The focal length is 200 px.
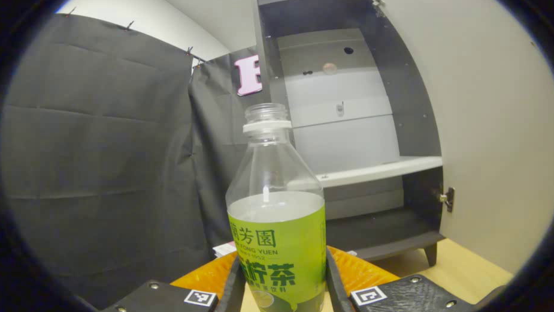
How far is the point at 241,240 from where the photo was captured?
9.7cm

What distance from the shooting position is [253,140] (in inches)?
4.53

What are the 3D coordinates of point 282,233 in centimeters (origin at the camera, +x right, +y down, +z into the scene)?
(0.3, 4.3, 8.7)

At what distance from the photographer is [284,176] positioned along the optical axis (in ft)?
0.336

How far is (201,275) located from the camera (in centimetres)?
9.2

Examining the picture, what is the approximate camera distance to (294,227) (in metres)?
0.089

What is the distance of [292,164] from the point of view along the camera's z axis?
0.108 metres

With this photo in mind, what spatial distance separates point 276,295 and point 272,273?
0.027 meters

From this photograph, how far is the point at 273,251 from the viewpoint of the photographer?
0.087 meters

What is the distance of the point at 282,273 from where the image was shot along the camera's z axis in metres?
0.087

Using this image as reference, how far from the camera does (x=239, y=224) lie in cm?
9.6

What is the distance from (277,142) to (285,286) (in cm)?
9.9

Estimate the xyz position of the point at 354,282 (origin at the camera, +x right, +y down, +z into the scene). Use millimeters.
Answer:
(43, 81, 79)

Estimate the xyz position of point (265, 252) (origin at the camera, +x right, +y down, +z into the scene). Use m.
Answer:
(-0.006, 0.057, 0.088)
